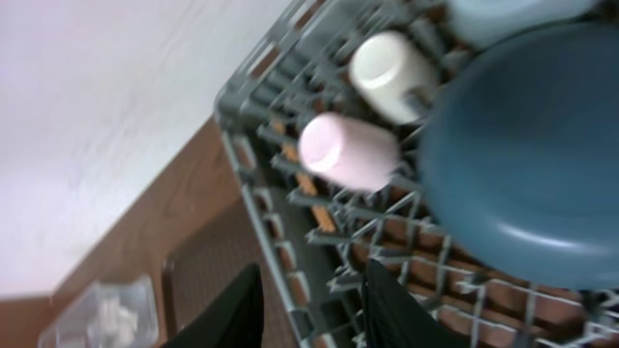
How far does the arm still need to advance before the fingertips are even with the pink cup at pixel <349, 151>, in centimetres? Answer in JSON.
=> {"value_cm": 19.3}
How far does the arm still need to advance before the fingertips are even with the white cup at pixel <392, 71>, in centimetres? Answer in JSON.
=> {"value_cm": 22.7}
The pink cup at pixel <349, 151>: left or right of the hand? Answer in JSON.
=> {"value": "right"}
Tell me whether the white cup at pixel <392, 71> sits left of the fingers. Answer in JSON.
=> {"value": false}
